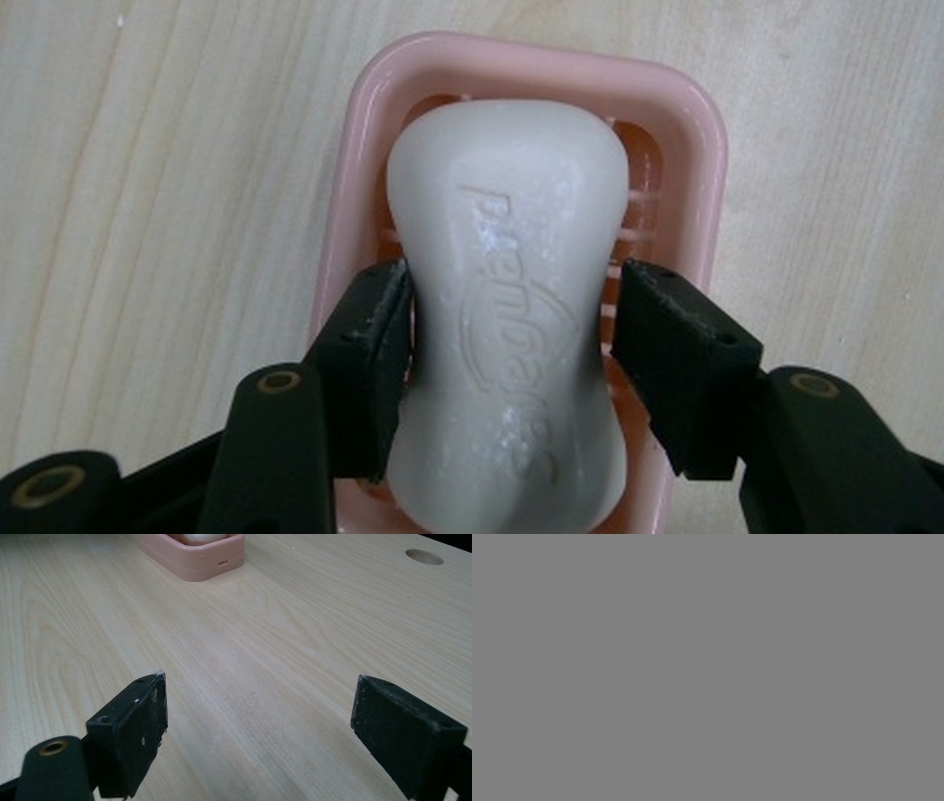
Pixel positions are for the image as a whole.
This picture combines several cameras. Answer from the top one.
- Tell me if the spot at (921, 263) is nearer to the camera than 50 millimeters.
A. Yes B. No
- B
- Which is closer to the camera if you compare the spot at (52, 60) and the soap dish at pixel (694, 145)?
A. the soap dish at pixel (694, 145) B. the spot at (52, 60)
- A
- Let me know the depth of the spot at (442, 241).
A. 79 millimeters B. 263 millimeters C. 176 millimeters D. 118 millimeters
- A
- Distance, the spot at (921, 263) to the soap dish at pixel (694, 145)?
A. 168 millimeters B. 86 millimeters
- B
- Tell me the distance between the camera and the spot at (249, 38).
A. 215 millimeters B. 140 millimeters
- B
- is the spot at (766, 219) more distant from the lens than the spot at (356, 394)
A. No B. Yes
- B
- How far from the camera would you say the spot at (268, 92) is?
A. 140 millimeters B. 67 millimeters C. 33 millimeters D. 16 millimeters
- A
